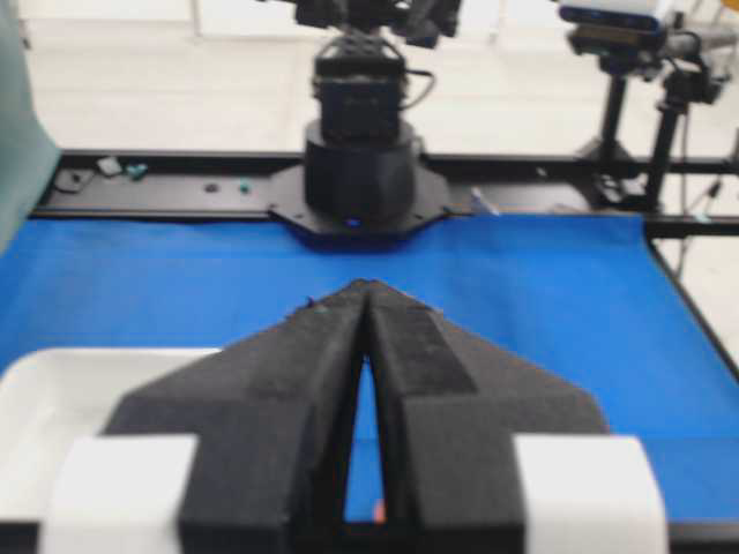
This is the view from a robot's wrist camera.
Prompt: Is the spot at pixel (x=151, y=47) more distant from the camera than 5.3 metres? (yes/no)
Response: no

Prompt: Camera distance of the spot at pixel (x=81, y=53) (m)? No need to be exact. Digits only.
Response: 4.0

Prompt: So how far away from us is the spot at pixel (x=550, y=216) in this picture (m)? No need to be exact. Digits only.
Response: 0.8

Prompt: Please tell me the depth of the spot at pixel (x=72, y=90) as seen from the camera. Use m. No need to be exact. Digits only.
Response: 3.5

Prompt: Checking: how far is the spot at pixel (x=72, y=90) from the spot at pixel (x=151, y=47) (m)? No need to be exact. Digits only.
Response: 0.8

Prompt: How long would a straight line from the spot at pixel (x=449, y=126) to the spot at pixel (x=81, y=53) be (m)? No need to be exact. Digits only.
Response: 2.2

